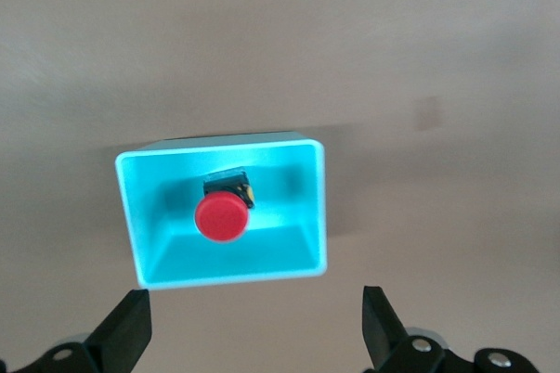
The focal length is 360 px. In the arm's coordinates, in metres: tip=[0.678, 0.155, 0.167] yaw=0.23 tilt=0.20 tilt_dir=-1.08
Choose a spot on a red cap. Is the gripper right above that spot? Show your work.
Red cap: at (221, 212)
Going straight down, the gripper lands at: (260, 177)
Gap right in the image ≈ -0.028 m
Gap up in the image ≈ 0.000 m
Image right, in the arm's axes = (cos(yaw), sin(yaw)) = (cos(0.23), sin(0.23)) = (0.974, 0.228)
Image up, in the arm's axes = (-sin(yaw), cos(yaw)) = (-0.228, 0.974)
Move = gap right × image right + gap up × image up = -0.028 × (0.974, 0.228) + 0.000 × (-0.228, 0.974) = (-0.027, -0.006) m
Target = tip + move = (0.678, 0.155) + (-0.027, -0.006) = (0.651, 0.149) m
Length of the move = √((-0.027)² + (-0.006)²) = 0.028 m
Lined up (within 0.02 m)? 0.028 ≥ 0.02, so no
